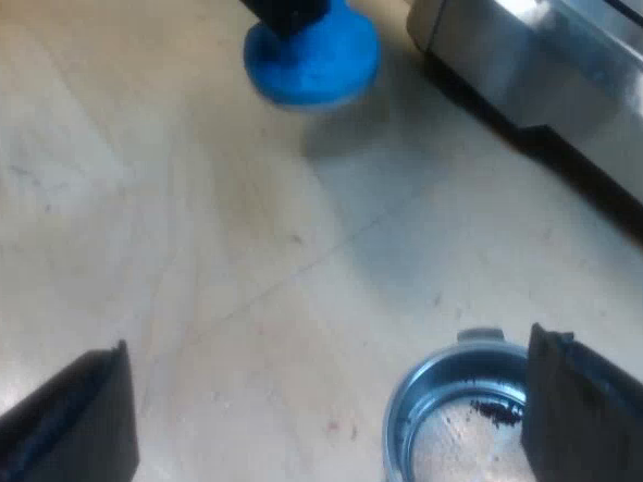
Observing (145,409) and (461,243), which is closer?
(145,409)

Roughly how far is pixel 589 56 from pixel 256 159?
0.131 m

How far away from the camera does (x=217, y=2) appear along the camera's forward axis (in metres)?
0.332

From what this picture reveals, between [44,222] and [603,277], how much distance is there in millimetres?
212

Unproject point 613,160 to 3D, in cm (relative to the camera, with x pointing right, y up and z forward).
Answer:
(10.3, 2.8, 23.5)

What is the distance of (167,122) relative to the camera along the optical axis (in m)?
0.290

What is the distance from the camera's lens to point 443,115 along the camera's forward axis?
0.937 feet

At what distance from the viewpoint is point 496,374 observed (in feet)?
0.686

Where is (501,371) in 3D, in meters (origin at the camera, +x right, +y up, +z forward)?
(0.056, -0.041, 0.207)

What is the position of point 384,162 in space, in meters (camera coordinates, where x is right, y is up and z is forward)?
(0.026, 0.032, 0.273)

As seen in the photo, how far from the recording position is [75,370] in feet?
0.293

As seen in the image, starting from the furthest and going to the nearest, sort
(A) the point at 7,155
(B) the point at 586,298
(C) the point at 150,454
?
(A) the point at 7,155 → (B) the point at 586,298 → (C) the point at 150,454

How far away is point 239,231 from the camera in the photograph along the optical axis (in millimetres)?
258

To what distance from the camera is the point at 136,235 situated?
0.848 ft

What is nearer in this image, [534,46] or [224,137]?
[534,46]

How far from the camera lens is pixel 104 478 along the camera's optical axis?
9.1 cm

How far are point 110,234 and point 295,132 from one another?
87mm

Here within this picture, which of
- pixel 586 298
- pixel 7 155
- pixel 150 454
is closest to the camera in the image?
pixel 150 454

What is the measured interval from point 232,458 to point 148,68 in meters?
0.185

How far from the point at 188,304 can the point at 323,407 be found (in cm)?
6.3

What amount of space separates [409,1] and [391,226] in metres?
0.128

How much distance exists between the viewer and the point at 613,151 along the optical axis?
0.233 meters
